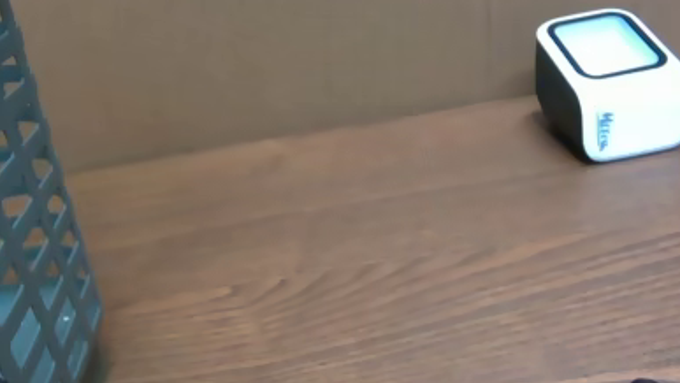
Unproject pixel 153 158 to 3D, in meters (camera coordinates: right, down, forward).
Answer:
(-0.209, -0.036, 0.630)

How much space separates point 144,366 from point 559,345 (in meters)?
0.243

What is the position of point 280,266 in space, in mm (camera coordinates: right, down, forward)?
(-44, 55, 417)

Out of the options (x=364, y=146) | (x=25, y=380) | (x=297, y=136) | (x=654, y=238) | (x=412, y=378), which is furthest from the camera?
(x=297, y=136)

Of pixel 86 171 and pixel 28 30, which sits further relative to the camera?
pixel 86 171

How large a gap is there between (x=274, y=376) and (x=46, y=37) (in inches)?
18.14

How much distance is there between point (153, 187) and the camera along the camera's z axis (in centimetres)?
57.0

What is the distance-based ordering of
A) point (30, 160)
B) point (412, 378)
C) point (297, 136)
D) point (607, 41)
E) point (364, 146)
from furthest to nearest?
point (297, 136)
point (364, 146)
point (607, 41)
point (412, 378)
point (30, 160)

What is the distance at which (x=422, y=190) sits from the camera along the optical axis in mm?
482

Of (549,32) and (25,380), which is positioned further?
(549,32)

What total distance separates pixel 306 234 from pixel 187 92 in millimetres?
258

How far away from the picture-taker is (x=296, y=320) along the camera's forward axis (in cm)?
36.2

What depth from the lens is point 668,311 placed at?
32.4 cm

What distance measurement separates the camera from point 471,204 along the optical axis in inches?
17.76

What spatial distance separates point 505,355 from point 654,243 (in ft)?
0.466

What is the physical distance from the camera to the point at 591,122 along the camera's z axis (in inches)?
18.03

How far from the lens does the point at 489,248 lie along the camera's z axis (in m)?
0.398

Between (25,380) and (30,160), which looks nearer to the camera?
(25,380)

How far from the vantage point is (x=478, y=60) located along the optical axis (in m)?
0.605

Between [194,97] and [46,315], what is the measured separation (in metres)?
0.395

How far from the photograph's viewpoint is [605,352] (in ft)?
1.003

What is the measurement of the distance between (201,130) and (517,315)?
418 millimetres

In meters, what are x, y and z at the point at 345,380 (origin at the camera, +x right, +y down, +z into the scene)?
(0.003, 0.105, 0.313)
